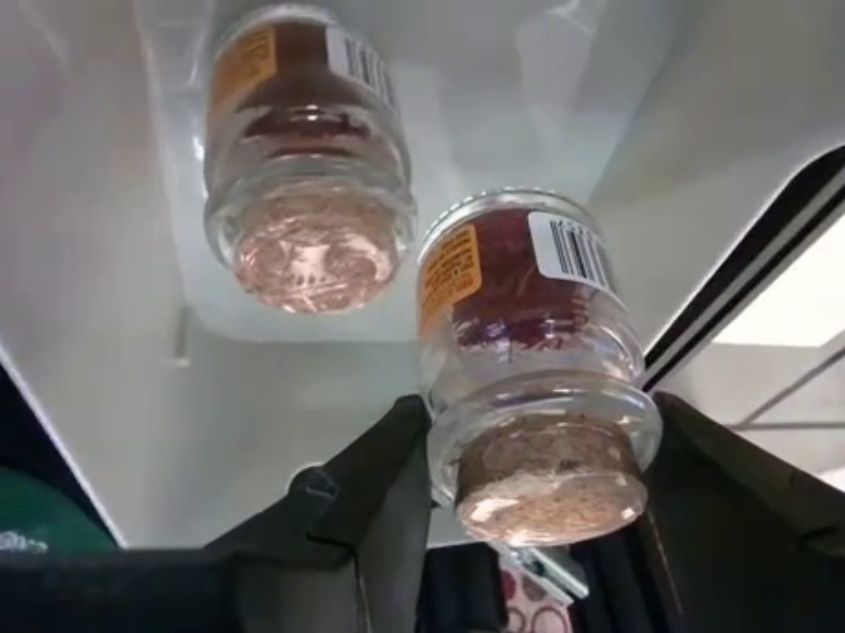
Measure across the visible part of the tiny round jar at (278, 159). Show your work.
Real span ≈ 3.9 cm
Edge pixels: (205, 159), (408, 159)
Span in the image = 408 - 205 = 203 px
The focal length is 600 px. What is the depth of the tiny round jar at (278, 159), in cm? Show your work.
Depth = focal length · real span / span in the image = 600 · 3.9 / 203 = 11.5 cm
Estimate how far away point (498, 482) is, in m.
0.084
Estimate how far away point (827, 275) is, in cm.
25.6
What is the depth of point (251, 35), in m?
0.120
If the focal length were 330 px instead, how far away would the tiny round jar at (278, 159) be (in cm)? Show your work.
Depth = focal length · real span / span in the image = 330 · 3.9 / 203 = 6.3 cm
